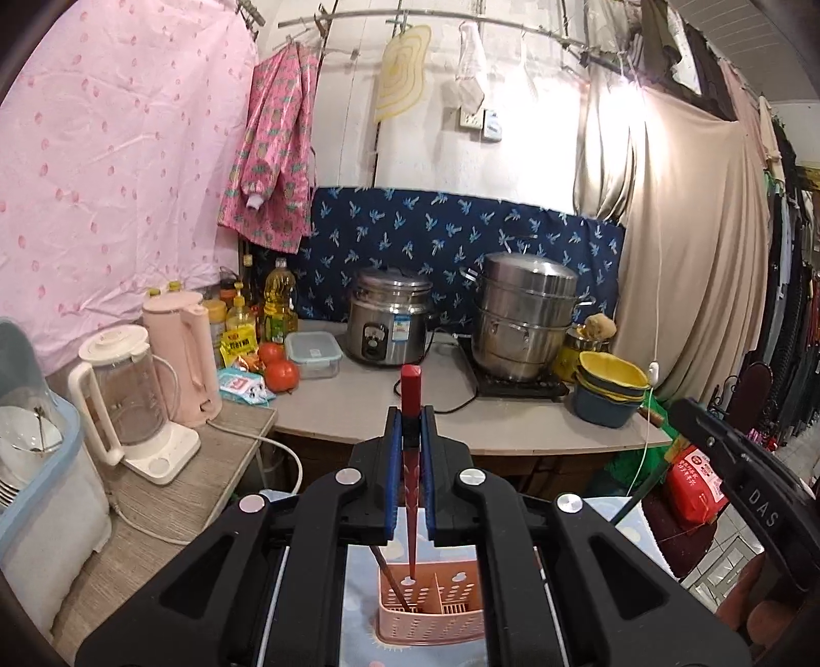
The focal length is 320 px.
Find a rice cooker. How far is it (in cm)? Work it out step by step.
Location: (389, 322)
Edges: (349, 312), (426, 322)
Size in the image = sqrt((426 - 349)^2 + (322 - 312)^2) = 78 px
Physical size: about 21.9 cm
Depth = focal length * physical size / size in the image = 320 * 21.9 / 78 = 89.8 cm
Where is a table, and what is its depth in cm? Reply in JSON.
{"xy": [359, 411], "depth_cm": 70.8}
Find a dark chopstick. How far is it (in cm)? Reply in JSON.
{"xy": [391, 579], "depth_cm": 25.2}
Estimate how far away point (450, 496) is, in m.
0.072
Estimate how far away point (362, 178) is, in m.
1.081
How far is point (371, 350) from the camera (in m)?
0.876
